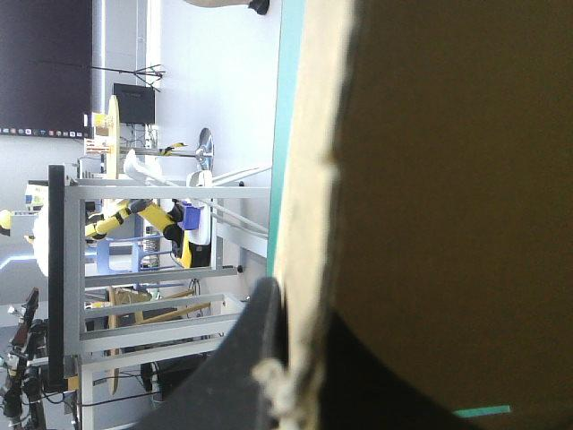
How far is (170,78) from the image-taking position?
4.759 m

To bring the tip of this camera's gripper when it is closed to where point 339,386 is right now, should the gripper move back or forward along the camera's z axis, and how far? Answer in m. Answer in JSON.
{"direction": "back", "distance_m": 0.052}

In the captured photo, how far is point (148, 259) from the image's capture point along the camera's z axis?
437.2 cm

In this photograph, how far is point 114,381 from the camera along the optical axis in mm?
2199

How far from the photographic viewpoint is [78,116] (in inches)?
190.73

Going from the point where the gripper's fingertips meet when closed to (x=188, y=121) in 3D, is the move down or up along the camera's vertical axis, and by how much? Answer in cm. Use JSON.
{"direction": "up", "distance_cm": 70.5}

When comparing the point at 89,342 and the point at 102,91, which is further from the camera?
the point at 102,91

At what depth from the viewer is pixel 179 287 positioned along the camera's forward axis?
3.776 meters

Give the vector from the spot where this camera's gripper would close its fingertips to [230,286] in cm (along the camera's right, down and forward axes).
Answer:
(-39.1, 66.4, 316.9)

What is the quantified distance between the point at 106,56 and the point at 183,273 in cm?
309.4

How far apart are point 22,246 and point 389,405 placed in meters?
4.883

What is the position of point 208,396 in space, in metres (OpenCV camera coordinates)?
(-0.011, 0.031, 0.067)

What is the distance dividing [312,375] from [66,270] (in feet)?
5.783

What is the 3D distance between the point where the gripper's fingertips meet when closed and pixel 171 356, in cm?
202.6

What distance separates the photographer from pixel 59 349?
1.592 m

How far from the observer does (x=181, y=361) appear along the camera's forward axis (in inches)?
85.85

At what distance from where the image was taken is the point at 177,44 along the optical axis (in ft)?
15.033

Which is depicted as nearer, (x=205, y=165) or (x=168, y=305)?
(x=168, y=305)

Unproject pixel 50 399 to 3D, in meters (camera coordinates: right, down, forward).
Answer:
(-0.979, 0.871, 1.885)

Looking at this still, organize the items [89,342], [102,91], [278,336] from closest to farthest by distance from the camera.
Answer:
[278,336]
[89,342]
[102,91]

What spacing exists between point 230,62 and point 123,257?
7.185ft

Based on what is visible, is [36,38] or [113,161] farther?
[36,38]

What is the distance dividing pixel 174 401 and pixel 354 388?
1.07 inches

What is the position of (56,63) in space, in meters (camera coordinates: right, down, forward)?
(-2.393, -1.373, 4.734)

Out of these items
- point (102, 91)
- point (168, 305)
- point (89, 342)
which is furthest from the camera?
point (102, 91)

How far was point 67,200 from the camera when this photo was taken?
1608 millimetres

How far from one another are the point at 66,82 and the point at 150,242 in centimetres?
198.4
